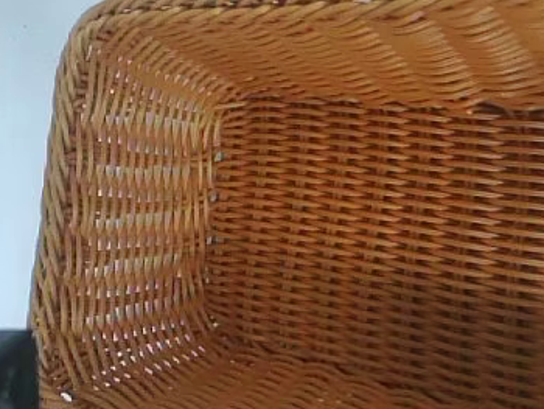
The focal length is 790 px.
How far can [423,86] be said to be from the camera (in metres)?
0.314

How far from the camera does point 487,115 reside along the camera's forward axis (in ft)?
1.030

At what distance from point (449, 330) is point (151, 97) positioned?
17.1 centimetres

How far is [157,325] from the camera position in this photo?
15.24 inches

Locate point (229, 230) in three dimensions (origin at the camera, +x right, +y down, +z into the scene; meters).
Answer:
(-0.021, 0.013, 0.390)

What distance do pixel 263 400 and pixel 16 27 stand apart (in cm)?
30.2

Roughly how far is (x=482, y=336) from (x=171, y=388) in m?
0.138

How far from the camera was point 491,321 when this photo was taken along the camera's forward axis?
12.15 inches

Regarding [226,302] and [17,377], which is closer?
[17,377]

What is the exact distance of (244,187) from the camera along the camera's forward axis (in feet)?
1.263

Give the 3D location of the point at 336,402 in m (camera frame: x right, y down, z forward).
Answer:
(0.027, 0.081, 0.330)

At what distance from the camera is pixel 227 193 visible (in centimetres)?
39.1

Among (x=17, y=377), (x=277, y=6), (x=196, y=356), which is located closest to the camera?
(x=17, y=377)

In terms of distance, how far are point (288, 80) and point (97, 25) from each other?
0.085m

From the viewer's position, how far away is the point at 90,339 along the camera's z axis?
1.183 ft

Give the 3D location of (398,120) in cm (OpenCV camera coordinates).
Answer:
(5.4, -3.6, 33.9)

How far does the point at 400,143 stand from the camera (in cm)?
33.8

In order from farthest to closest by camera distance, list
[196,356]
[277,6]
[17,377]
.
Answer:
[196,356] > [277,6] > [17,377]

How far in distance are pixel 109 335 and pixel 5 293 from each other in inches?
5.87

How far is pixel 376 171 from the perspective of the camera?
1.127ft

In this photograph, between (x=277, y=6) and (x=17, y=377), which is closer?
(x=17, y=377)

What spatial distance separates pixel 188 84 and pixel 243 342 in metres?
0.126
